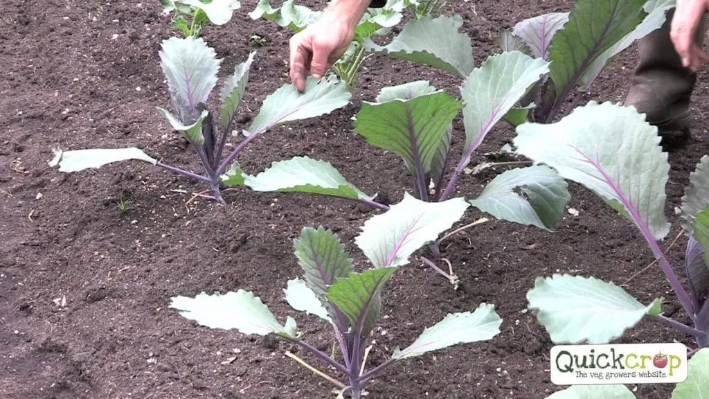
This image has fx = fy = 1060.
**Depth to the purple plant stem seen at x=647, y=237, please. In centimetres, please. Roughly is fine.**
112

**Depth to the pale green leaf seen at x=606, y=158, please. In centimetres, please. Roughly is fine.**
108

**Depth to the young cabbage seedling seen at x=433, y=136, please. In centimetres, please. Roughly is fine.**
126

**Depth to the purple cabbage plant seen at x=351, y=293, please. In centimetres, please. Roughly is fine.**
106

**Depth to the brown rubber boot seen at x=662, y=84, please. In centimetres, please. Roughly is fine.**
154

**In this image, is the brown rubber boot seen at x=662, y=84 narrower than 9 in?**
Yes

